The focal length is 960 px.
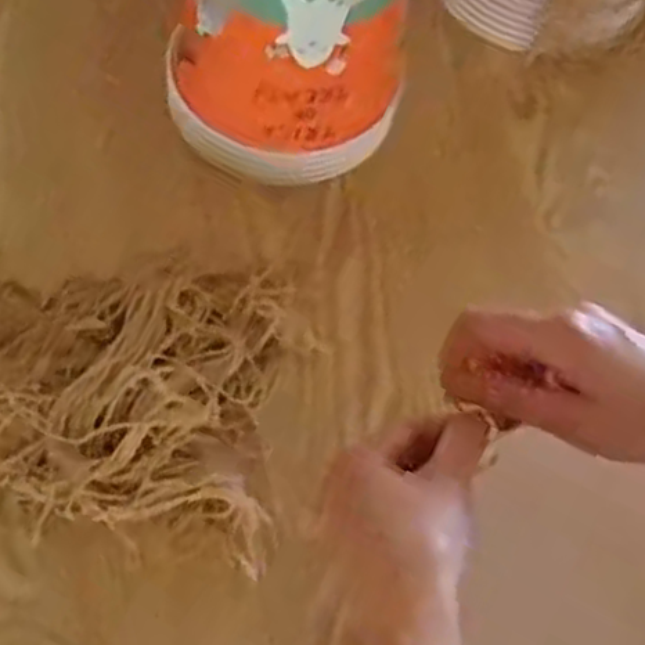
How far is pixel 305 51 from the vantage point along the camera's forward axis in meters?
0.56

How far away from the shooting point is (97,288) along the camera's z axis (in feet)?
2.00

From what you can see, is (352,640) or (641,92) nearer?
(352,640)

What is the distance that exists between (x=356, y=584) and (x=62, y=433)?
0.618ft

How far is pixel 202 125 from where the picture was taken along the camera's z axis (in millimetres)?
644

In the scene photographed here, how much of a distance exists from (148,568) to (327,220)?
10.38 inches

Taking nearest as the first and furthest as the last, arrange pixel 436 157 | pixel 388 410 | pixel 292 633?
pixel 292 633 < pixel 388 410 < pixel 436 157

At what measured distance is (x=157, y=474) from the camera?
549 millimetres

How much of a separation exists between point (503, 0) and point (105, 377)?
40.8 centimetres

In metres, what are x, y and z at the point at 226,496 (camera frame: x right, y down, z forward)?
(-0.056, 0.100, 0.553)

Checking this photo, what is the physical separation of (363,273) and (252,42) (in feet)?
0.57

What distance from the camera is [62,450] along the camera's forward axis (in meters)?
0.54

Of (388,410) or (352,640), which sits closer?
(352,640)

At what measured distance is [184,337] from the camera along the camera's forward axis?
22.80 inches

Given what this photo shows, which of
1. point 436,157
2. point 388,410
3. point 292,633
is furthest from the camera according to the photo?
point 436,157

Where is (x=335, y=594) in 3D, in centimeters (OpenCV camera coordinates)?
(0.7, 15.4, 55.0)

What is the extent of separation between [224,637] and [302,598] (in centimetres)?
4.8

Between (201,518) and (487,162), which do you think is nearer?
(201,518)

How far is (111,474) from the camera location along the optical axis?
543mm

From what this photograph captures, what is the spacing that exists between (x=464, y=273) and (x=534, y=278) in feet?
0.16

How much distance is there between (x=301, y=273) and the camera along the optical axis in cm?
64.1

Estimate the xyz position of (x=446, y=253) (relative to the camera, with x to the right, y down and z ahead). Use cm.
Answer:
(8.6, -4.8, 67.8)

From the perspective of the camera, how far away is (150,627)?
528 millimetres
